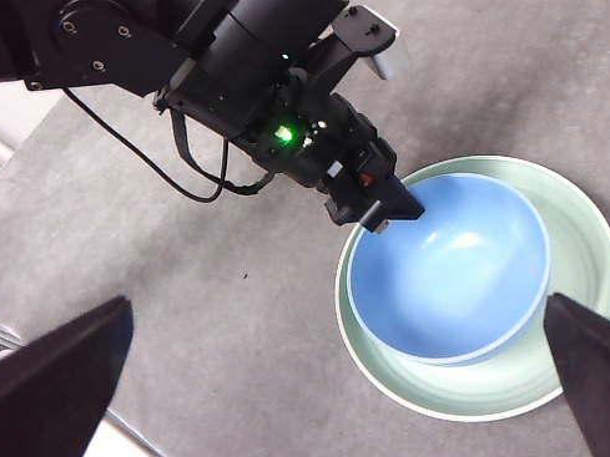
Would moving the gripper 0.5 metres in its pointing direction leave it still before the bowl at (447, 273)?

No

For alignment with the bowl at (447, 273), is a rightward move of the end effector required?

Yes

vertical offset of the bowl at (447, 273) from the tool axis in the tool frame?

0.142 metres down

